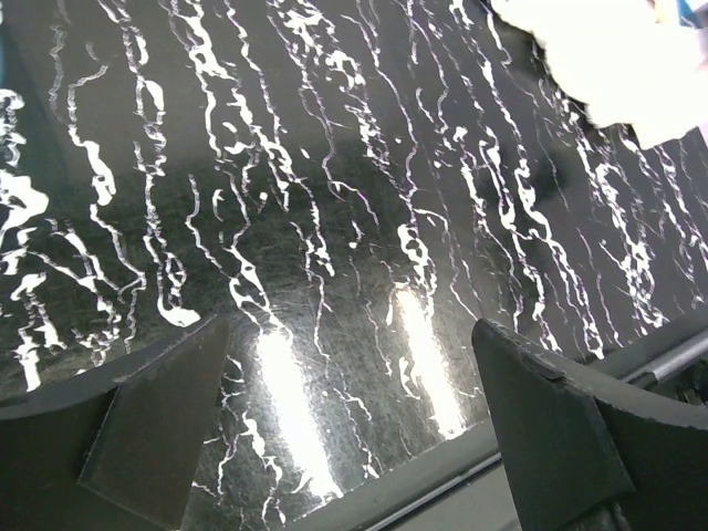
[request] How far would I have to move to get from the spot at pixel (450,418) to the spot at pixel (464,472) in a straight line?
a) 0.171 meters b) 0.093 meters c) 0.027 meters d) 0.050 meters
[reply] d
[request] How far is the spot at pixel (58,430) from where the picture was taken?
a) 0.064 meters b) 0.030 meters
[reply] a
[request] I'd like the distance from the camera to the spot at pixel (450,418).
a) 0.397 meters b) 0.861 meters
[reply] a
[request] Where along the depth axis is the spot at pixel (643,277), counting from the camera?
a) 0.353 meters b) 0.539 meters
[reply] b
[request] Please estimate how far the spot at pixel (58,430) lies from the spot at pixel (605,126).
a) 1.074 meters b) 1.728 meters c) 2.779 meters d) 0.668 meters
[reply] d
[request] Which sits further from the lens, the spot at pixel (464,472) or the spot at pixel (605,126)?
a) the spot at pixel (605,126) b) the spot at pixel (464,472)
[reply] a
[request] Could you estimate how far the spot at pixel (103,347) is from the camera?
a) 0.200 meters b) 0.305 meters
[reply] b
